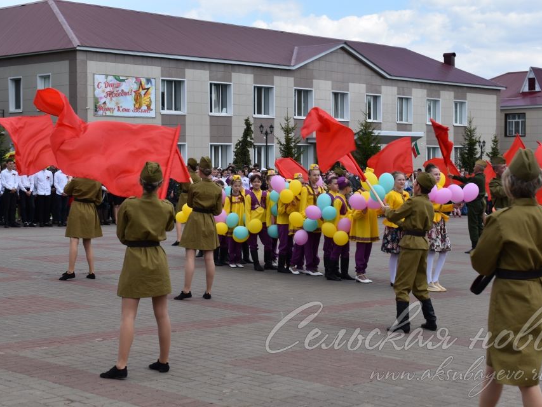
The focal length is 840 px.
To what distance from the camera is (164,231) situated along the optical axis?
24.6 feet

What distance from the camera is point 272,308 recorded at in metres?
10.9

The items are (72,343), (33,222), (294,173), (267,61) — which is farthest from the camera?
(267,61)

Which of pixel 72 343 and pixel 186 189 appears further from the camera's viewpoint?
pixel 186 189

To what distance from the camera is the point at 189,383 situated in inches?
279

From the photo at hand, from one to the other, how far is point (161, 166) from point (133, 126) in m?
0.52

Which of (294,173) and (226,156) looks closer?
(294,173)

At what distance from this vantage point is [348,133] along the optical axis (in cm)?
1153

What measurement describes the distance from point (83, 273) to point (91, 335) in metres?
5.32

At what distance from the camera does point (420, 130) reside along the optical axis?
53255 mm

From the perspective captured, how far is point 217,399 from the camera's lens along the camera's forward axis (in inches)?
259

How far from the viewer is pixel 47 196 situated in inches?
1002

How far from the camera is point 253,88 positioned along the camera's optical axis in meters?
43.6

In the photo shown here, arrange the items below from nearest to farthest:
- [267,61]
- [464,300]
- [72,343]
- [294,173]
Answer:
1. [72,343]
2. [464,300]
3. [294,173]
4. [267,61]

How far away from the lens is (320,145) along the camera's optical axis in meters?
11.9

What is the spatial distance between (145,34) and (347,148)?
30.6 metres

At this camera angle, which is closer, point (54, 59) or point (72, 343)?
point (72, 343)

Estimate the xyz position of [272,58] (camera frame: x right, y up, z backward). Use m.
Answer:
(0.07, 7.70, -44.63)

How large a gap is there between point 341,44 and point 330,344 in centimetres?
3980

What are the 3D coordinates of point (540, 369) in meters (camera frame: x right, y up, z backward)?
(1.73, -1.07, -5.42)

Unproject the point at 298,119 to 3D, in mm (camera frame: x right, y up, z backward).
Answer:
(1494, 4571, -46049)

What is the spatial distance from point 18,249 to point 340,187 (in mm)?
7680

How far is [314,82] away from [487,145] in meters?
18.1
